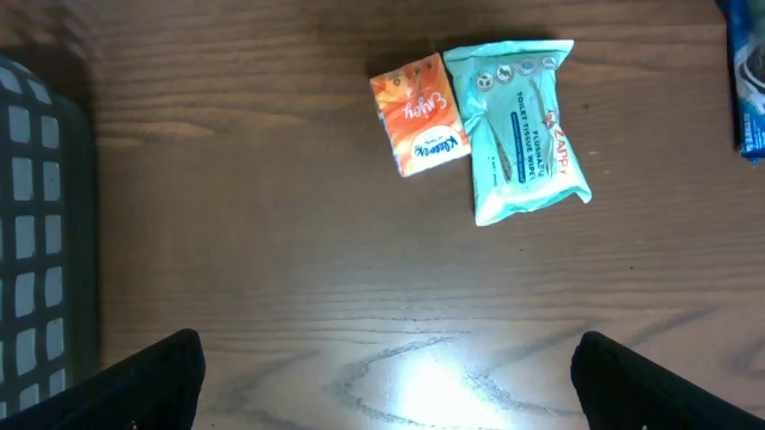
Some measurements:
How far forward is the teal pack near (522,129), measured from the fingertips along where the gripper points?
18.6 cm

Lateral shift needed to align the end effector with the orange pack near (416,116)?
right: 2.2 cm

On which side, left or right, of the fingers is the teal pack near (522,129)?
right

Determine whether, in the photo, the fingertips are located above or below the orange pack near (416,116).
below

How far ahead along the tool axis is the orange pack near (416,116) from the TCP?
20.3 cm

